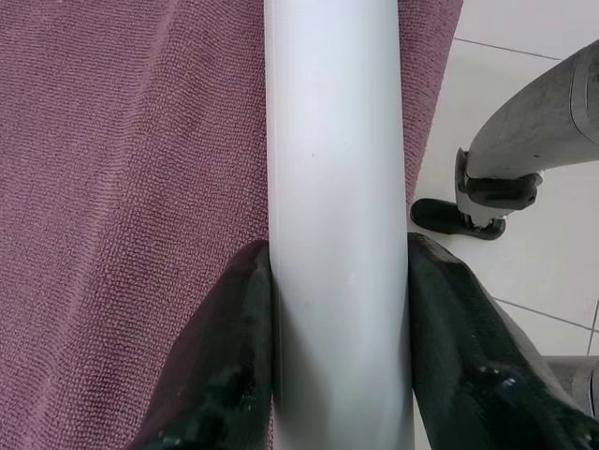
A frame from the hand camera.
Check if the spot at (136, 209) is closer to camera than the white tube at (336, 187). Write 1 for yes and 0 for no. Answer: 0
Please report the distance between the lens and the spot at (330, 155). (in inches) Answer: 3.1in
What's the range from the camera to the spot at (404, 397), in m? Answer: 0.076m
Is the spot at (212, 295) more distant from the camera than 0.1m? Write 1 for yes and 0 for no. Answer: 0
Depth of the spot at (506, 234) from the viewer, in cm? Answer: 71.3cm
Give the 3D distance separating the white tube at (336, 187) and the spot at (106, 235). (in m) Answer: 0.067m
